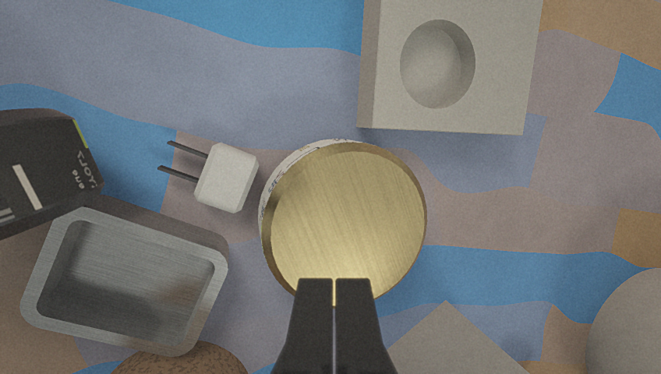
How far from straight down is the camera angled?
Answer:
approximately 19°
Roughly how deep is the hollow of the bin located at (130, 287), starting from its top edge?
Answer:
approximately 2 cm
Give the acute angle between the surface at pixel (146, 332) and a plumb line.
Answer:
approximately 0°
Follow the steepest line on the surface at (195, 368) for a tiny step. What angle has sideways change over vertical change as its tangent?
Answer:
approximately 2°
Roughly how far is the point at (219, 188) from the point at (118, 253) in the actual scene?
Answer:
approximately 6 cm
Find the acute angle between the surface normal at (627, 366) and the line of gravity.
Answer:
approximately 72°
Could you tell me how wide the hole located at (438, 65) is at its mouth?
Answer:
approximately 4 cm
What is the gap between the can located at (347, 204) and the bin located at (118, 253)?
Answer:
approximately 2 cm
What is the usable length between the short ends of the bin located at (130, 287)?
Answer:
approximately 6 cm
